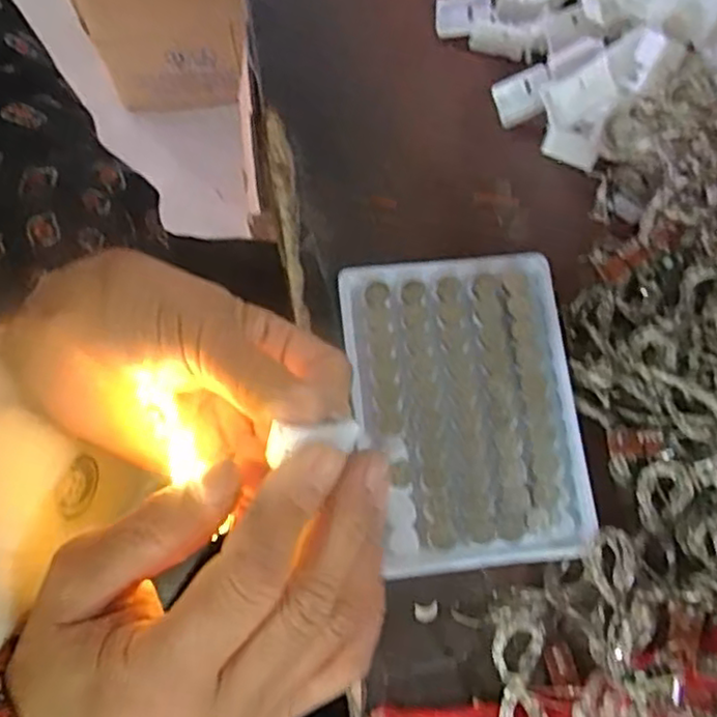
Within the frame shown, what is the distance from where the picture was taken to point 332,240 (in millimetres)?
333

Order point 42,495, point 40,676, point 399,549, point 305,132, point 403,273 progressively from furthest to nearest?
1. point 305,132
2. point 403,273
3. point 399,549
4. point 42,495
5. point 40,676

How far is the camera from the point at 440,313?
305mm

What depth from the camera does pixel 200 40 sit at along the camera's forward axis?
0.993 m

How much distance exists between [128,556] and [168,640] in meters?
0.030

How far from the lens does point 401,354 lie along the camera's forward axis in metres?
0.299

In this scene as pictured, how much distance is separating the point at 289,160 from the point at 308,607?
0.220 m

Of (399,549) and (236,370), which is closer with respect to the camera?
(236,370)

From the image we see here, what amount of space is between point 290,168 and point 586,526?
0.698ft

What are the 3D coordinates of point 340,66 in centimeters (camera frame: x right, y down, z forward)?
(-0.9, -15.2, 36.3)

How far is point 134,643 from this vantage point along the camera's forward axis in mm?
193

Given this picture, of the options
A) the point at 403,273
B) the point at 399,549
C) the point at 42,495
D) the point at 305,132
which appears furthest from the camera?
the point at 305,132

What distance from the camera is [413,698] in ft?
0.899

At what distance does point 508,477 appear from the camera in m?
0.287

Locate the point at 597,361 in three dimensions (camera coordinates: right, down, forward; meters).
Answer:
(0.105, 0.001, 0.305)

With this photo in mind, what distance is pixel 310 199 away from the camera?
0.335 metres

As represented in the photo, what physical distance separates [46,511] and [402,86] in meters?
0.260

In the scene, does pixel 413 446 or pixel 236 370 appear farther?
pixel 413 446

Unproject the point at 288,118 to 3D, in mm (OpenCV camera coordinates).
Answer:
(-35, -121, 349)

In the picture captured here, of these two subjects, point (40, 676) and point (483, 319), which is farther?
point (483, 319)

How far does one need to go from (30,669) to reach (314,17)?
1.080ft

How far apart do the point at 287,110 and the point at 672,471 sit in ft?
0.811

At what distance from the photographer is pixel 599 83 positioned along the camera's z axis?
12.71 inches
